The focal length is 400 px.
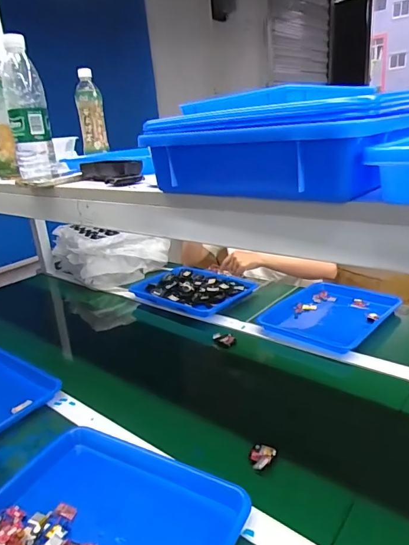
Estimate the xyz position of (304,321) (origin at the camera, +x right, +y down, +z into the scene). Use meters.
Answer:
(0.246, 0.120, 0.991)

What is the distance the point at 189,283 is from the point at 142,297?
5.53 inches

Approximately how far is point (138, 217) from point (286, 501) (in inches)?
16.98

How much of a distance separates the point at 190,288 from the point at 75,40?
131.2cm

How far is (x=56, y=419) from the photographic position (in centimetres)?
72.8

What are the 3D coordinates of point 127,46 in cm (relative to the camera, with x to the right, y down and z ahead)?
(-39.3, -114.8, 204.2)

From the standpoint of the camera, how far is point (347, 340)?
89.0 cm

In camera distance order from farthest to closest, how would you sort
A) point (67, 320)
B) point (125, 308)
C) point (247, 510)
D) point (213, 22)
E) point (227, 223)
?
point (213, 22) → point (67, 320) → point (125, 308) → point (247, 510) → point (227, 223)

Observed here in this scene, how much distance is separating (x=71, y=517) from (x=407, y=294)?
2.183 metres

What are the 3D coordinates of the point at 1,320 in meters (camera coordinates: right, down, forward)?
(-0.719, 0.169, 1.426)

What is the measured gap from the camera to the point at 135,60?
211.3 centimetres

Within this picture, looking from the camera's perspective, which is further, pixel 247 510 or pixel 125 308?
pixel 125 308

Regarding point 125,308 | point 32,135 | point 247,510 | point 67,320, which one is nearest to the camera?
point 247,510

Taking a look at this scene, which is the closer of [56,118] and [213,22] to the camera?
[56,118]

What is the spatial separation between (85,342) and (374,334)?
1.144 m

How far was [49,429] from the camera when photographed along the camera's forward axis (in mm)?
700

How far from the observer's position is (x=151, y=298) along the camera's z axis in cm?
111.7

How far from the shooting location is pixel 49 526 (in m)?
0.519

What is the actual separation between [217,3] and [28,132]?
236.3 cm

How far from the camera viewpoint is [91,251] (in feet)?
4.156

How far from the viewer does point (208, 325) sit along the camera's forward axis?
100.7 cm

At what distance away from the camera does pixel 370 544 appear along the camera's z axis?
490 millimetres

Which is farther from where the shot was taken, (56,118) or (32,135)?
(56,118)
